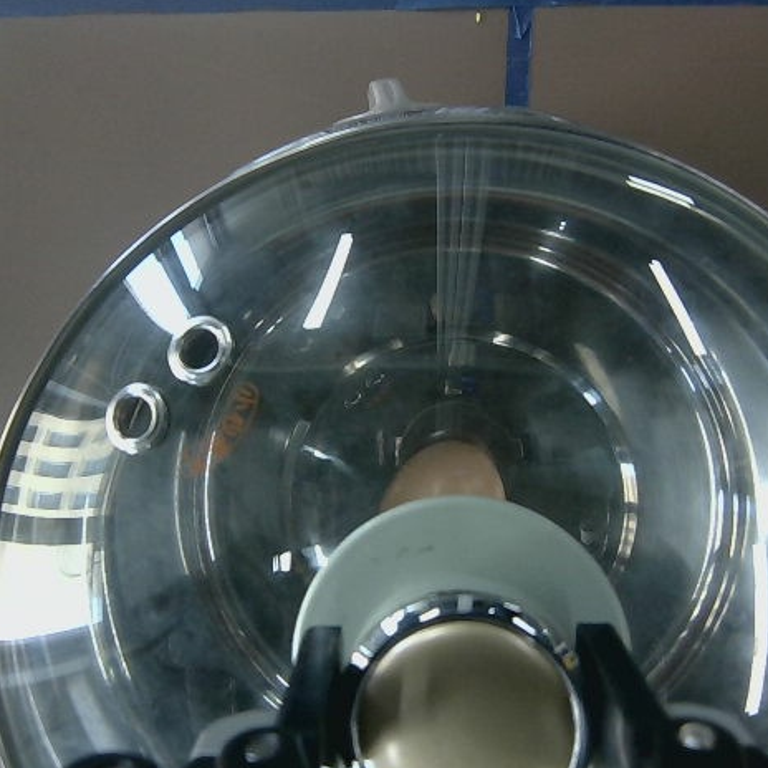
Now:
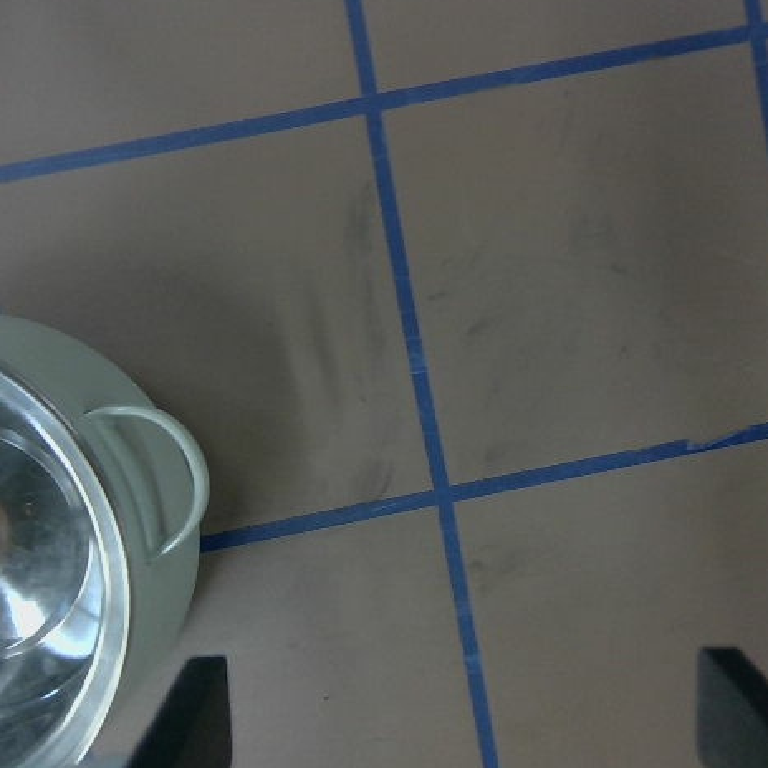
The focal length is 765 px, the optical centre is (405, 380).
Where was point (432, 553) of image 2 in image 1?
out of view
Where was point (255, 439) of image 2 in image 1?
out of view
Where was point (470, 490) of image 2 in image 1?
out of view
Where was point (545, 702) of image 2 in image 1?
out of view
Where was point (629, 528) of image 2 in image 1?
out of view
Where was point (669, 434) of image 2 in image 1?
out of view
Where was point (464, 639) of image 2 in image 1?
out of view
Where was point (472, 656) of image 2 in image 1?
out of view
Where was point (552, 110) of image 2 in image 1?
out of view
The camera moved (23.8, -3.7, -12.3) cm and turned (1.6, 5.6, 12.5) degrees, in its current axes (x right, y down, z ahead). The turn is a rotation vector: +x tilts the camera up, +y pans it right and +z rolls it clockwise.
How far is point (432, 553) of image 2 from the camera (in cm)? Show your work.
Match in image 1: out of view, so can't triangulate
Depth ~ 46.1 cm
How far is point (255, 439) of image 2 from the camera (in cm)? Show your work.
Match in image 1: out of view, so can't triangulate
Depth ~ 45.4 cm
